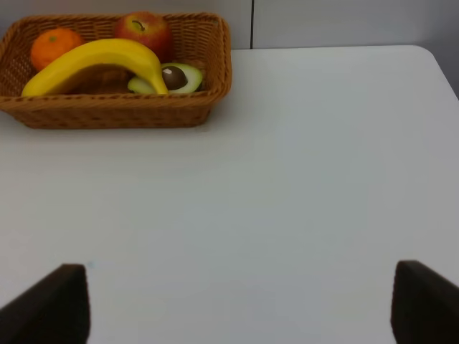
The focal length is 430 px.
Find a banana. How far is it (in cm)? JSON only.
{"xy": [62, 74], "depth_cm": 49.5}
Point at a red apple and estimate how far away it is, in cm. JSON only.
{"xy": [145, 28], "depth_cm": 53.8}
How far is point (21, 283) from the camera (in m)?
0.377
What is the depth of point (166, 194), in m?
0.443
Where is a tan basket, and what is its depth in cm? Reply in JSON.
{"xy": [101, 103], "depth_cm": 44.6}
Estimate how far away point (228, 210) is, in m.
0.430
